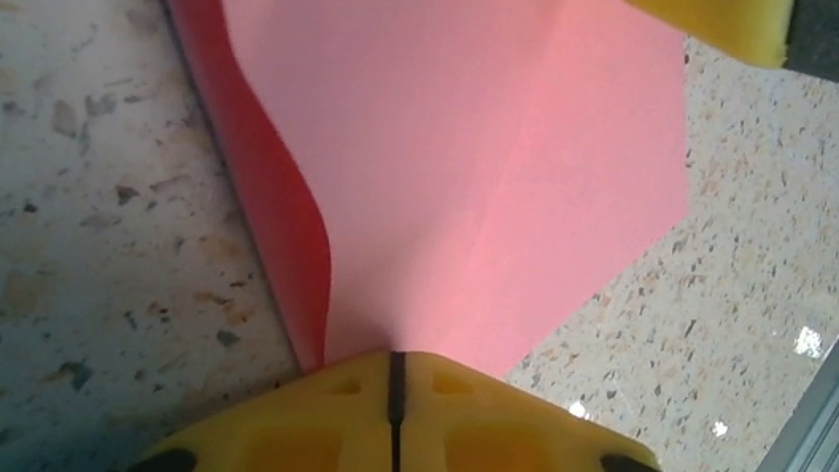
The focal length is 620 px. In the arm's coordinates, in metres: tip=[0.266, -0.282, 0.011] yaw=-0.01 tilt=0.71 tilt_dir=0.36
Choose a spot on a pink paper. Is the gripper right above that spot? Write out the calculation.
Pink paper: at (448, 119)
Going straight down, the gripper lands at: (386, 378)
Offset right in the image: about 0.009 m
Offset up in the image: about 0.040 m
Image right, in the arm's axes = (cos(yaw), sin(yaw)) = (cos(-0.01), sin(-0.01)) = (1.000, -0.010)
Image up, in the arm's axes = (-sin(yaw), cos(yaw)) = (0.010, 1.000)
Move = offset right * image right + offset up * image up = 0.009 * (1.000, -0.010) + 0.040 * (0.010, 1.000) = (0.009, 0.040) m
Goal = tip + move = (0.266, -0.282) + (0.009, 0.040) = (0.275, -0.242) m
Distance to move = sqrt(0.009^2 + 0.040^2) = 0.041 m
Lined up (within 0.02 m)? 0.041 >= 0.02, so no
